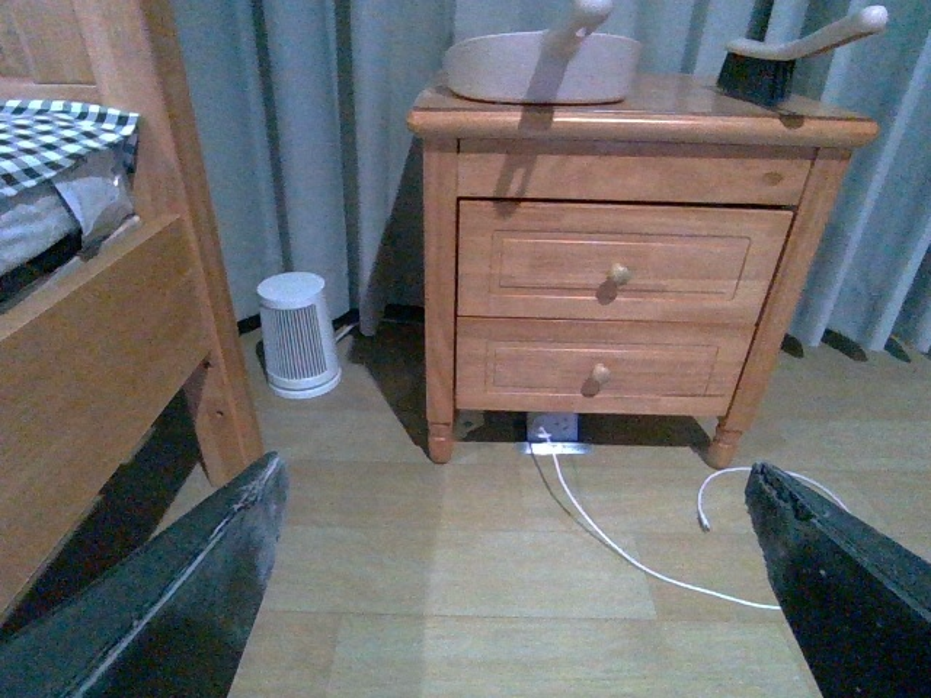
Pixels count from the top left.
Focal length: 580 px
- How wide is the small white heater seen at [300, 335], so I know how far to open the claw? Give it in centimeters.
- 11.5 cm.
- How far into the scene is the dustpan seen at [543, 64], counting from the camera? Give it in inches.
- 22.8 in.
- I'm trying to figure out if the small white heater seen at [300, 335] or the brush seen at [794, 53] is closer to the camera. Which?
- The brush.
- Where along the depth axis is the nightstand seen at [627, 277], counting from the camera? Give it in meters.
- 0.682 m.
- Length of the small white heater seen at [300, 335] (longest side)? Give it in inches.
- 8.2 in.
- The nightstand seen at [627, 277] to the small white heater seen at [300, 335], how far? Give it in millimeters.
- 518 mm.
